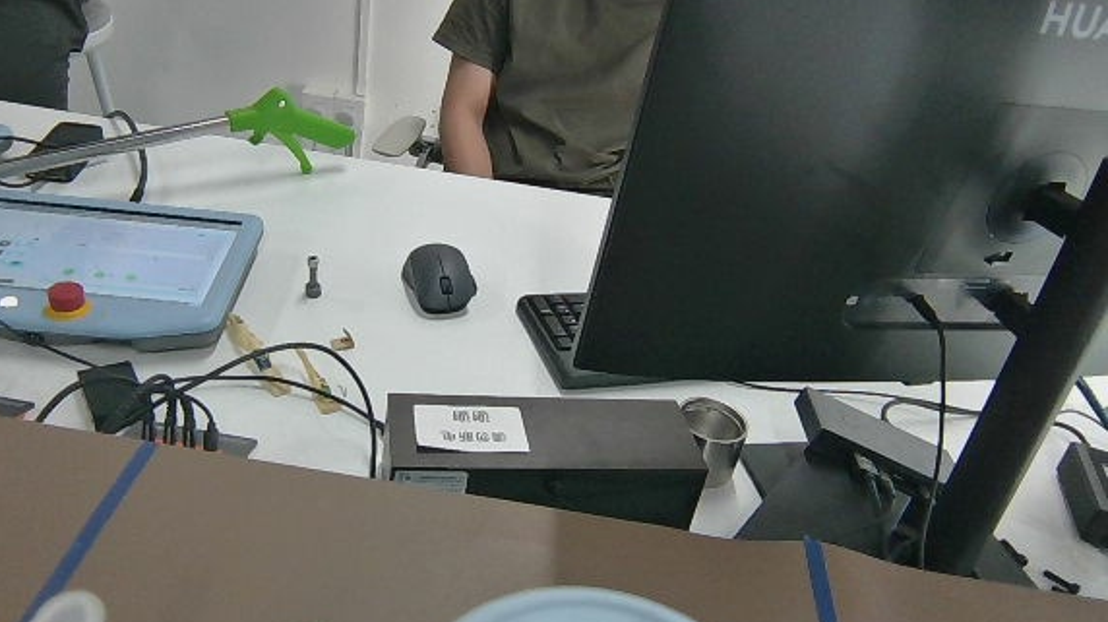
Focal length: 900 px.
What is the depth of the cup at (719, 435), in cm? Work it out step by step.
Actual size: about 6.4 cm
Endpoints: (707, 397), (731, 473)
Apparent size = sqrt((731 - 707)^2 + (473 - 397)^2) = 80 px
Depth = focal length * actual size / apparent size = 900 * 6.4 / 80 = 72.0 cm
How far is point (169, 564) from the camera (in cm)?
46.6
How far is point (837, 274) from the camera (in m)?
0.579
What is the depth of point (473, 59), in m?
1.492
